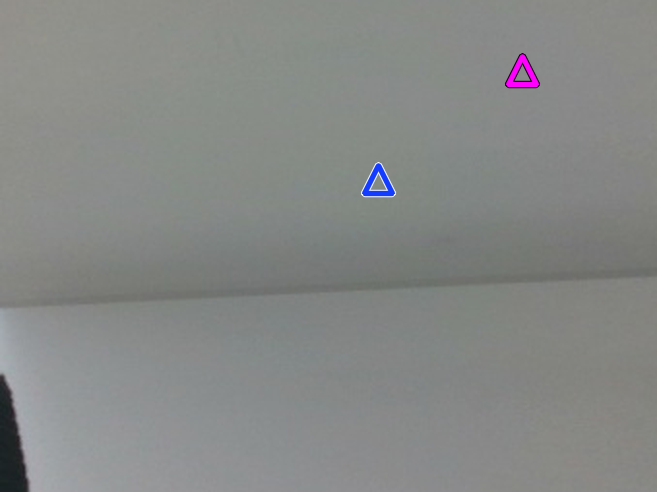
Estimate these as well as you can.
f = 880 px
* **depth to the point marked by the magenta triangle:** 59.2 centimeters
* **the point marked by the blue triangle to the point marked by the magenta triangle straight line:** 12.5 centimeters
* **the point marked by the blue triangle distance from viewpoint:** 63.0 centimeters
